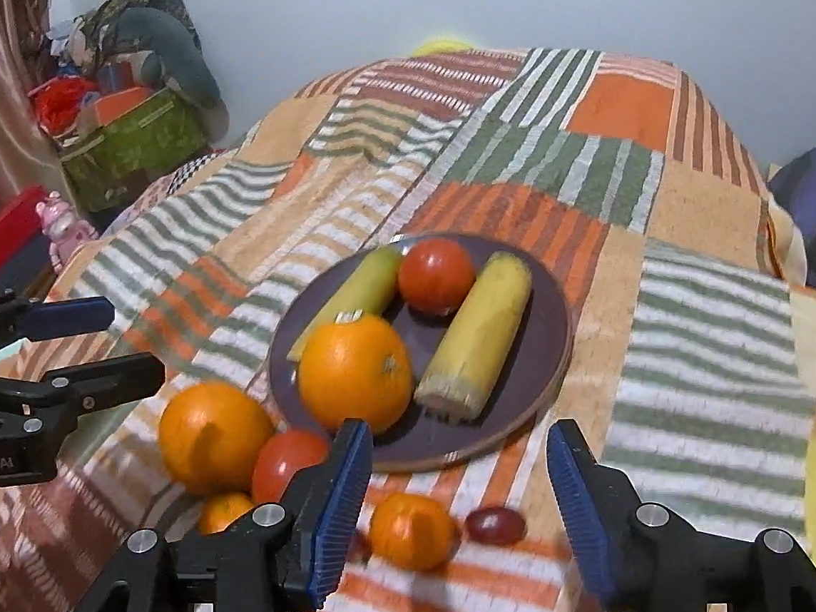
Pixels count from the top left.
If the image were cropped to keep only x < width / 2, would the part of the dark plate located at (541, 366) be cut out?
Yes

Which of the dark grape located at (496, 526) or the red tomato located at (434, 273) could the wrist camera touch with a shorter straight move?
The dark grape

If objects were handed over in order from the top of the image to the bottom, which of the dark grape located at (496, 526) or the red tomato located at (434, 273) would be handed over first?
The red tomato

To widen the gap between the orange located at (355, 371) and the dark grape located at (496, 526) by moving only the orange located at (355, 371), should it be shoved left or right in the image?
Left

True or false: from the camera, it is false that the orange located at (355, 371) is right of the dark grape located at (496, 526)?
True

